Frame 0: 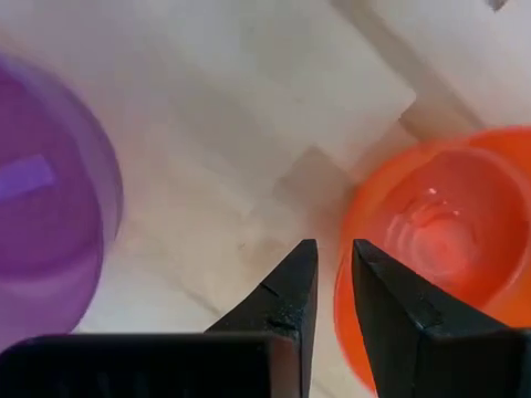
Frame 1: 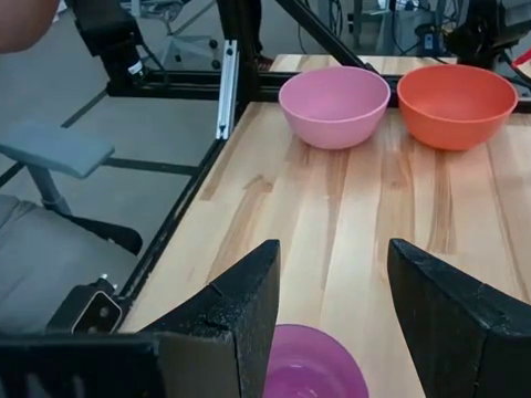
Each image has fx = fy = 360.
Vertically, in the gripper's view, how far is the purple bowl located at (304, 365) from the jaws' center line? Down 18.5 centimetres
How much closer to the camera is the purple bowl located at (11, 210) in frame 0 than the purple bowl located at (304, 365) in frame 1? 15.8 centimetres
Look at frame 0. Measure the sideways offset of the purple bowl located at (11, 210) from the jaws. Left 13.2 centimetres
